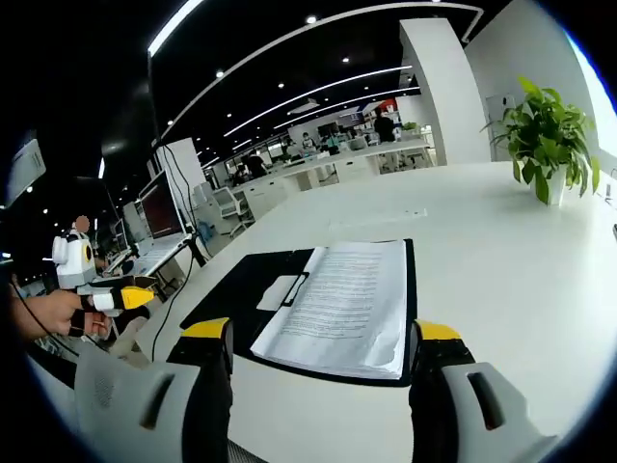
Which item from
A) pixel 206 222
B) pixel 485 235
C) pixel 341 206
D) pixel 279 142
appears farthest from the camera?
pixel 279 142

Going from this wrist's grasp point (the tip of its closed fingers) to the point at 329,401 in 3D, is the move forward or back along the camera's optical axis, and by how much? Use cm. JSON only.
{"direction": "forward", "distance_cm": 4.9}

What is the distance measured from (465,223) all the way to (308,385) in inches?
18.31

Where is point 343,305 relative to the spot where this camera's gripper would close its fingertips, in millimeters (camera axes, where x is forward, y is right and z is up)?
(176, 38, -46)

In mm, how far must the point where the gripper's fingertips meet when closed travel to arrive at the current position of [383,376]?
130

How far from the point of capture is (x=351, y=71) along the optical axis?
3769 millimetres

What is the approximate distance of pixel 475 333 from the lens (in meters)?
0.177

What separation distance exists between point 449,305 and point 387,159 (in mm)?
4481

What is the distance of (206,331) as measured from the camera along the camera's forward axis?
4.58 inches

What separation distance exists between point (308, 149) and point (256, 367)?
18.695ft

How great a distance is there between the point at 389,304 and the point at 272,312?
0.209 metres

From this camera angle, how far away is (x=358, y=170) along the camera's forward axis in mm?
2334

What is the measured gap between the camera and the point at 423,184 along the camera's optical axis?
0.718 meters

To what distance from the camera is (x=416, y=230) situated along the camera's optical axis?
1.457 ft

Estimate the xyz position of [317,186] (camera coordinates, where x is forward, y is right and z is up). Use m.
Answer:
(3.681, 0.014, 0.911)

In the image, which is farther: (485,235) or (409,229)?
(409,229)

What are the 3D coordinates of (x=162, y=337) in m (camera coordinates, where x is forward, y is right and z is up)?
(0.344, -0.377, -0.247)

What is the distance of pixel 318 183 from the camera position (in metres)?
3.753

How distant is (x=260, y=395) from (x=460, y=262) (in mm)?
380

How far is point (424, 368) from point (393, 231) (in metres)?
0.414

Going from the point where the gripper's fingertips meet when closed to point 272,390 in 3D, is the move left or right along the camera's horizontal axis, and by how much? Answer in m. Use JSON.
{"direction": "left", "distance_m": 0.062}

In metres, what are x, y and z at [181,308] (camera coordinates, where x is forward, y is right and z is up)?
(0.447, -0.373, -0.199)

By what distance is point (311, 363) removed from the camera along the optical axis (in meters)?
0.220

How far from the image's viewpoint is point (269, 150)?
5.336 meters

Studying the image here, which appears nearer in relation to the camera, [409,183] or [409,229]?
[409,229]

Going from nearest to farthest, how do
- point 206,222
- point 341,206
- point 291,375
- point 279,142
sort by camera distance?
1. point 291,375
2. point 341,206
3. point 206,222
4. point 279,142

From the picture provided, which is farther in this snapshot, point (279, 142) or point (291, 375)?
point (279, 142)
